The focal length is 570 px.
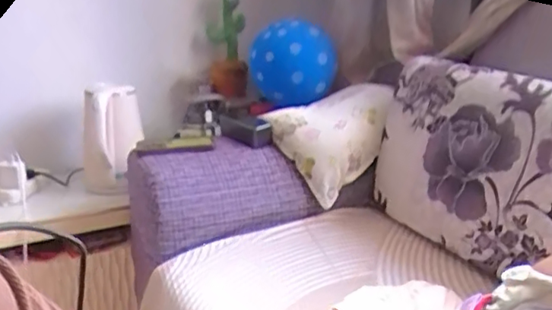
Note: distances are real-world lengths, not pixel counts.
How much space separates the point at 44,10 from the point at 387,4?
87.6 cm

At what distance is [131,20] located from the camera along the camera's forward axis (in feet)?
4.700

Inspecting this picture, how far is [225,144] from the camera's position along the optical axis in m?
1.250

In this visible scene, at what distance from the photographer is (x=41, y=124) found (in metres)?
1.431

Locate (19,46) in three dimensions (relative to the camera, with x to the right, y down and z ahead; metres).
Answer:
(-0.658, -0.278, 1.471)

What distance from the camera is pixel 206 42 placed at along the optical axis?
154.8 cm

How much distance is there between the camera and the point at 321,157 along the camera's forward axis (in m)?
1.183

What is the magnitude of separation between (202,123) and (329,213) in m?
0.419

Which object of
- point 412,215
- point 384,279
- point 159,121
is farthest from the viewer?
point 159,121

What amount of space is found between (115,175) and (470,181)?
30.29 inches

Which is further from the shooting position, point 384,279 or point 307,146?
point 307,146

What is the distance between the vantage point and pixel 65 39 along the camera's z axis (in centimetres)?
147.5

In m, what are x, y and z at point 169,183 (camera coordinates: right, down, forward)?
(-0.206, 0.055, 1.107)

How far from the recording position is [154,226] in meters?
1.088

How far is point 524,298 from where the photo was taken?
0.711 metres

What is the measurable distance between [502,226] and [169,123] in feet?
2.683

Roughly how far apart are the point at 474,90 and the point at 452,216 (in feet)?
0.757

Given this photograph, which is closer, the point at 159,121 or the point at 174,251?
the point at 174,251

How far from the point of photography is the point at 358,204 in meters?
1.238

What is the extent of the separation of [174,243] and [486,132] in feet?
1.954

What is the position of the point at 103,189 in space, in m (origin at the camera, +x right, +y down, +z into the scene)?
(-0.403, 0.081, 1.338)

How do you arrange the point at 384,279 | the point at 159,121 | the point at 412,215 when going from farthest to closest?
the point at 159,121, the point at 412,215, the point at 384,279

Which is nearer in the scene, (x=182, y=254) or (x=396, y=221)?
(x=182, y=254)
